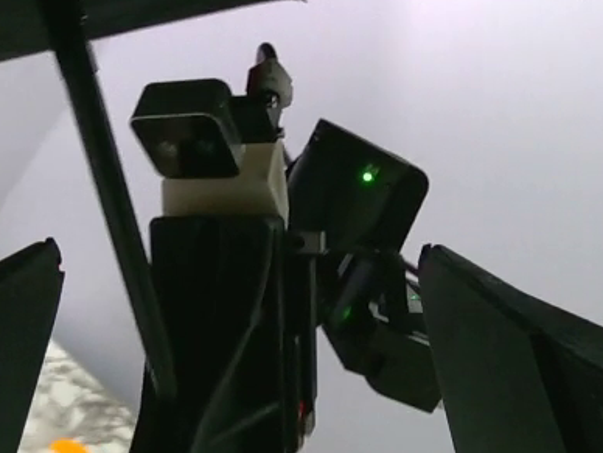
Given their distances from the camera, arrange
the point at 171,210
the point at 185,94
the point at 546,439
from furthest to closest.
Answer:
1. the point at 171,210
2. the point at 185,94
3. the point at 546,439

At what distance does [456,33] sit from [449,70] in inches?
1.95

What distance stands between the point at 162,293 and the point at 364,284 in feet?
0.457

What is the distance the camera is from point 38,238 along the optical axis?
37.06 inches

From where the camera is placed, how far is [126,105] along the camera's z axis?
90.3 centimetres

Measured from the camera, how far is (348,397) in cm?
85.4

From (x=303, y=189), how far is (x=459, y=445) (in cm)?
21.3

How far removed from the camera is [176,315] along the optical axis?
0.782 ft

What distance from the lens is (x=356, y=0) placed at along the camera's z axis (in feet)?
2.693

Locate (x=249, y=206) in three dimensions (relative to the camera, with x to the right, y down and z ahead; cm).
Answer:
(-2.3, -0.9, 26.6)

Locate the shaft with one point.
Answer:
[73,98]

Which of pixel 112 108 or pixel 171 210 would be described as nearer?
pixel 171 210

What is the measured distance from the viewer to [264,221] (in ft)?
0.809

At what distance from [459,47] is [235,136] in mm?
617

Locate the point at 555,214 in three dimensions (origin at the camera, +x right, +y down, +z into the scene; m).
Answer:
(0.320, -0.017, 0.788)

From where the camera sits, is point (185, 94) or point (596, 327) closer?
point (596, 327)

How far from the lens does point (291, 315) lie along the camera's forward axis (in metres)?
0.266

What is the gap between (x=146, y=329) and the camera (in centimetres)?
19.5
